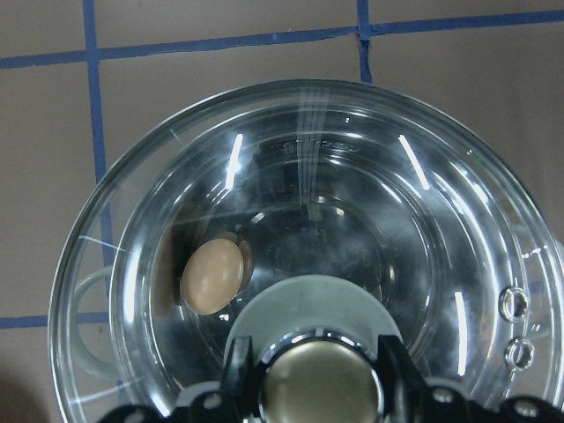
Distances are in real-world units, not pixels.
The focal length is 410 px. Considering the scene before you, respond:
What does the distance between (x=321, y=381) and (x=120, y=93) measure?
324 mm

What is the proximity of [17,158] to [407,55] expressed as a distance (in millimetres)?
364

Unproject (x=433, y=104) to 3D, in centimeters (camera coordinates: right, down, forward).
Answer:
(13.1, -9.4, 36.0)

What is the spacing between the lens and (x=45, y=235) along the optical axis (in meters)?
0.38

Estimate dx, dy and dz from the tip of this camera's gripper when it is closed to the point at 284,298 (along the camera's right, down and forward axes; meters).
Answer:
(-0.012, -0.022, 0.008)

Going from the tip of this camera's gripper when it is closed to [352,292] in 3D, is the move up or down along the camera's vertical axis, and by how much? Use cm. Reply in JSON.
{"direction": "up", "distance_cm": 2.3}

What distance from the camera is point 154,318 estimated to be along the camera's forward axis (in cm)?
24.9

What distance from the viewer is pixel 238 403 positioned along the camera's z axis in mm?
119

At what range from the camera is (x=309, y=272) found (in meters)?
0.33

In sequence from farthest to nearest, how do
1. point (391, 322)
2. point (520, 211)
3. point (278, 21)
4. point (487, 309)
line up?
point (278, 21) > point (487, 309) > point (520, 211) > point (391, 322)

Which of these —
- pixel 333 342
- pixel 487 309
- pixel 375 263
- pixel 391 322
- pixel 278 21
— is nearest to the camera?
pixel 333 342

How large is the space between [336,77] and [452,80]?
0.10 meters

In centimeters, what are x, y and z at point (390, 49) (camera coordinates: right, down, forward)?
(9.4, -14.2, 36.0)

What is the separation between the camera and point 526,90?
0.36 meters

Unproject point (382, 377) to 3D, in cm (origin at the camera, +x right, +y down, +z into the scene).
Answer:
(3.4, 5.8, 14.4)

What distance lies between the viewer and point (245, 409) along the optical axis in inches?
5.23

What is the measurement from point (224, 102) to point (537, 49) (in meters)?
0.30

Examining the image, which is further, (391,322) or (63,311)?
(63,311)

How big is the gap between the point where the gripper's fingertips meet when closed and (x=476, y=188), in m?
0.12

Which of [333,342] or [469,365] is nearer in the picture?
[333,342]

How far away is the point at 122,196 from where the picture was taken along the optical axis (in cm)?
20.8

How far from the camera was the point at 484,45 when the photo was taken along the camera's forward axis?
358mm

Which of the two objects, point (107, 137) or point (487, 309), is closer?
point (487, 309)

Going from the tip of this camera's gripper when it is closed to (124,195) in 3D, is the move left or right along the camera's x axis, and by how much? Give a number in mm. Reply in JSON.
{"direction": "left", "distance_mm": 93}

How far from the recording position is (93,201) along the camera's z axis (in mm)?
198

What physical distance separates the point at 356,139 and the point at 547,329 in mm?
139
